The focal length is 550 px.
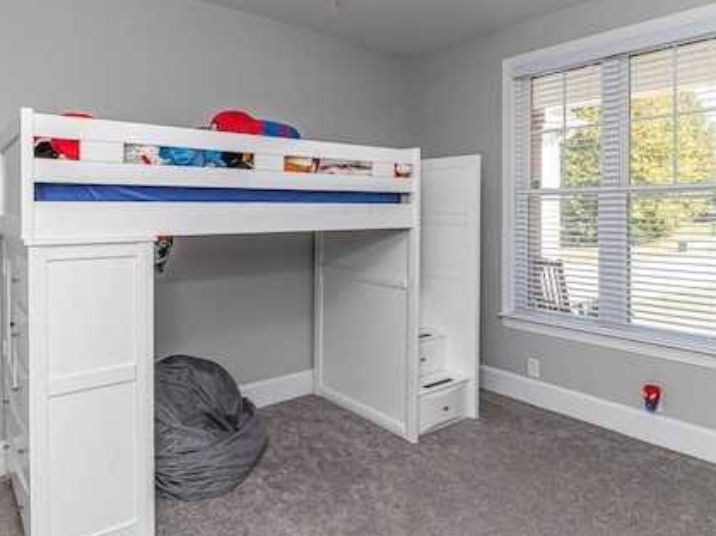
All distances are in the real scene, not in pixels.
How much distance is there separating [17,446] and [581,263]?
122 inches

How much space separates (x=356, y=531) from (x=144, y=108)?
243 centimetres

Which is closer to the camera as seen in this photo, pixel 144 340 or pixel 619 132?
pixel 144 340

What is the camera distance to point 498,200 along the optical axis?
3828 millimetres

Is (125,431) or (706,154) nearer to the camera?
(125,431)

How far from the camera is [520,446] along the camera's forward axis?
10.1 ft

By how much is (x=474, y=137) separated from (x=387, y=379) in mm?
1849

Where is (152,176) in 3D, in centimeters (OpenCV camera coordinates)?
(-78, -35, 210)

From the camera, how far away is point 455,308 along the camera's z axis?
11.8 ft

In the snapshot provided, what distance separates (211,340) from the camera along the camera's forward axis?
341cm

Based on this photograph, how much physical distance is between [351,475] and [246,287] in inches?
54.4

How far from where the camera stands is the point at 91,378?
1972 mm

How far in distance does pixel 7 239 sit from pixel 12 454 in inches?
37.2

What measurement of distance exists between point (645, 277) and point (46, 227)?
296 centimetres

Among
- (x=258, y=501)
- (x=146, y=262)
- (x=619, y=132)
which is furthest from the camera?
(x=619, y=132)

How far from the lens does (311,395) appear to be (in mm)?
3882

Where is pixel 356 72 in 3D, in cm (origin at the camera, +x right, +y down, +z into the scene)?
(-1, -144, 403)

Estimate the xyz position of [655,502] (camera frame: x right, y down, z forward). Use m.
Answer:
(1.31, 1.04, 2.50)

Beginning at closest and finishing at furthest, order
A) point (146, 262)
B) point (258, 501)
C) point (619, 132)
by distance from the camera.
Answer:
point (146, 262)
point (258, 501)
point (619, 132)

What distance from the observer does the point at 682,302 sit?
9.84ft

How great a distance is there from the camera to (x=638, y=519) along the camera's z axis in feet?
7.74

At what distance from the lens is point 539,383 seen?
3.66 metres

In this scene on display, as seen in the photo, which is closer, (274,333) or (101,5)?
(101,5)
